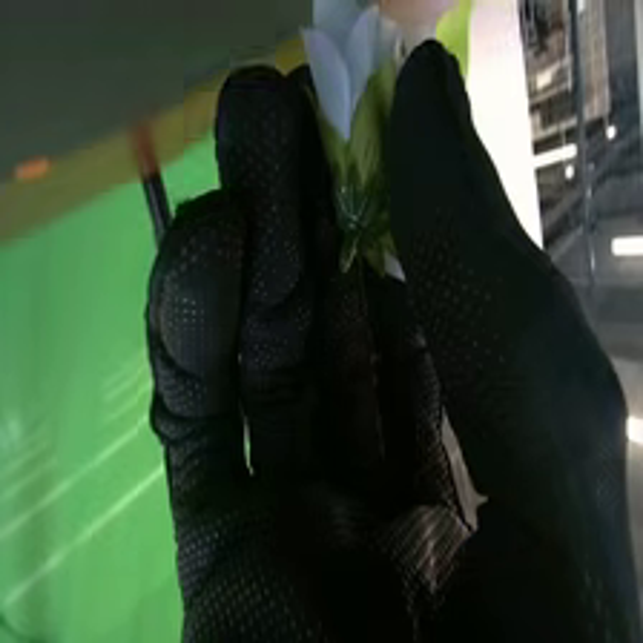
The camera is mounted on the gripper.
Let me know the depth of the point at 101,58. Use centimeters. Depth: 17.4cm.
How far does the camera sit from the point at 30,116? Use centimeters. 17.7cm from the camera.
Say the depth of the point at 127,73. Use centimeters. The point at 127,73 sits about 19.1cm away.
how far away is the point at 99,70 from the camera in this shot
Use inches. 7.1in from the camera.
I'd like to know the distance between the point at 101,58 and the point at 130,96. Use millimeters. Roughly 34mm in a straight line.
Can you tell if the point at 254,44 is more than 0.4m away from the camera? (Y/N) N
